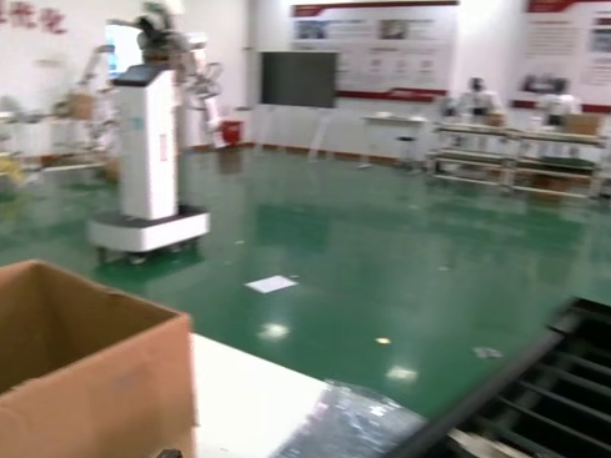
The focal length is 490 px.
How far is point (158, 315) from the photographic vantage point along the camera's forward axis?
1.482ft

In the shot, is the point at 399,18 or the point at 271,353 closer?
the point at 271,353

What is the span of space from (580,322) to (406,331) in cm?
201.5

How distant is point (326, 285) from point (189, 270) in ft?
2.895

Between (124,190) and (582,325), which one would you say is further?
(124,190)

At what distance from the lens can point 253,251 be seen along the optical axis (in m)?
3.531

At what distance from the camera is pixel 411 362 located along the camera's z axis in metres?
2.128

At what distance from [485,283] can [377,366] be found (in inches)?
52.50

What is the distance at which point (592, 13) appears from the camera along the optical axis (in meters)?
5.743

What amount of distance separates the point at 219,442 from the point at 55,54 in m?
7.242

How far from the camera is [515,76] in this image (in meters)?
6.323

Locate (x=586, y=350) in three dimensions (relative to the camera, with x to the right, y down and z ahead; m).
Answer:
(0.269, 0.116, 0.448)

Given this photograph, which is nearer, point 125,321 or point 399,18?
point 125,321

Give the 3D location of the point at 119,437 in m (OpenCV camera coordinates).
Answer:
(-0.148, 0.165, 0.384)

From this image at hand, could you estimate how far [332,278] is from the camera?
3071 mm

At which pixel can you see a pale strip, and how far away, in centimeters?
(494,448), 32.5 centimeters

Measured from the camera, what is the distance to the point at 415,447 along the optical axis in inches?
11.97

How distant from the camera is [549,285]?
311.4 centimetres
